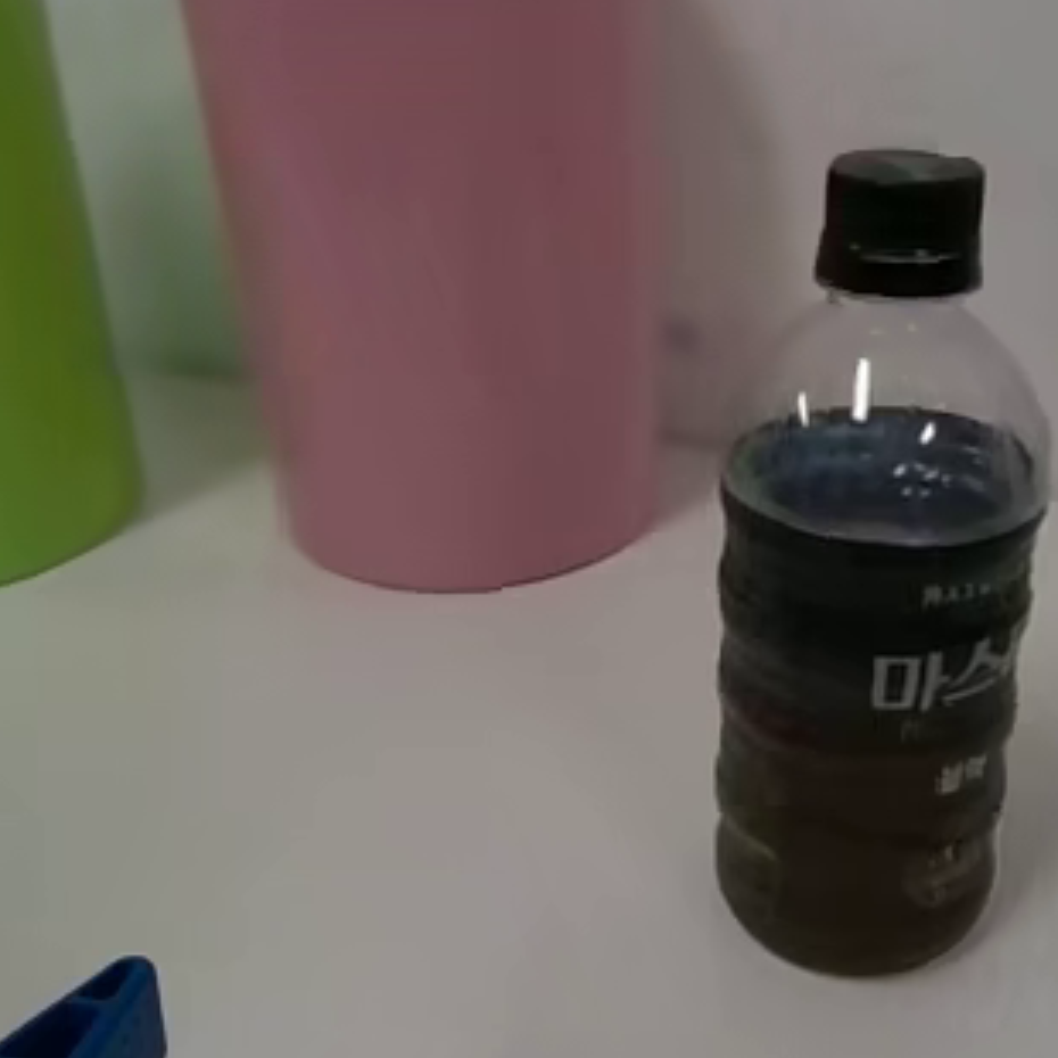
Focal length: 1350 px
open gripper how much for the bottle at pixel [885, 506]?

6.1 centimeters.

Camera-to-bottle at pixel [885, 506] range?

25.3 centimeters.

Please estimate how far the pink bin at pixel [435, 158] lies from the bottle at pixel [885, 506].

22.0 centimeters.

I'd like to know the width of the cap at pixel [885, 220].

2.7 centimeters.

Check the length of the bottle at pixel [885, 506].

17.9 centimeters.

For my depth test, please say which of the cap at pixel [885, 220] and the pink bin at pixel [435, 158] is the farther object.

The pink bin.

